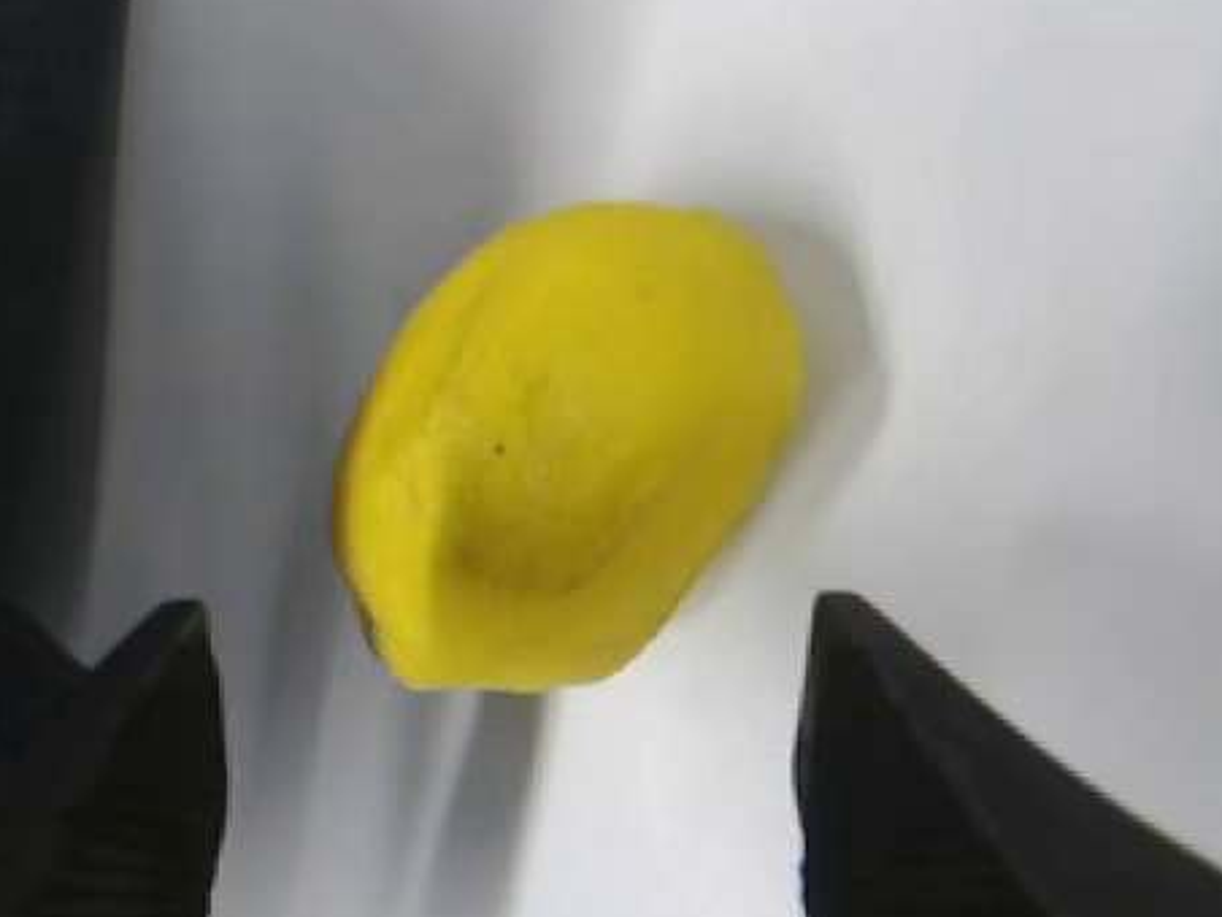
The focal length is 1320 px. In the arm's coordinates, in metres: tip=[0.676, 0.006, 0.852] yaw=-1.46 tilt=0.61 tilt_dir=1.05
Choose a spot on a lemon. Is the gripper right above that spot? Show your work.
Lemon: at (569, 444)
Going straight down, the gripper lands at: (641, 610)
Gap right in the image ~ -0.003 m
Gap up in the image ~ 0.020 m
Image right, in the arm's axes = (cos(yaw), sin(yaw)) = (cos(-1.46), sin(-1.46)) = (0.111, -0.994)
Image up, in the arm's axes = (-sin(yaw), cos(yaw)) = (0.994, 0.111)
Move = gap right * image right + gap up * image up = -0.003 * (0.111, -0.994) + 0.020 * (0.994, 0.111) = (0.020, 0.005) m
New position = tip + move = (0.676, 0.006) + (0.020, 0.005) = (0.696, 0.011) m
Distance to move = sqrt(0.020**2 + 0.005**2) = 0.021 m
Lined up (within 0.02 m)? 0.021 >= 0.02, so no
